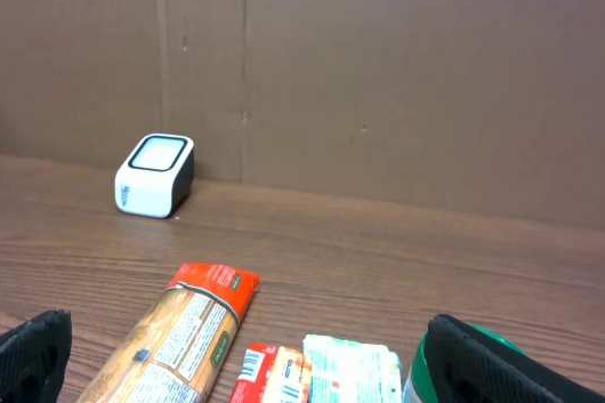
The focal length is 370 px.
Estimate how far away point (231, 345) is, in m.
0.320
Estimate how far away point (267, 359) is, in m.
0.300
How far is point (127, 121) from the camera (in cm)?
67.1
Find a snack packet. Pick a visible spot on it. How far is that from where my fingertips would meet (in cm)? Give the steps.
Where the fingertips would meet: at (249, 332), depth ≈ 9.5 cm
Snack packet: at (160, 369), depth ≈ 25.8 cm
Ahead = object depth − fingertip depth = 25.8 − 9.5 = 16.3 cm
Right of the fingertips ≈ -6.2 cm
Down from the fingertips ≈ 8.6 cm
Straight-line distance = √(ahead² + right² + down²) = √(16.3² + (-6.2)² + 8.6²) = 19.4 cm
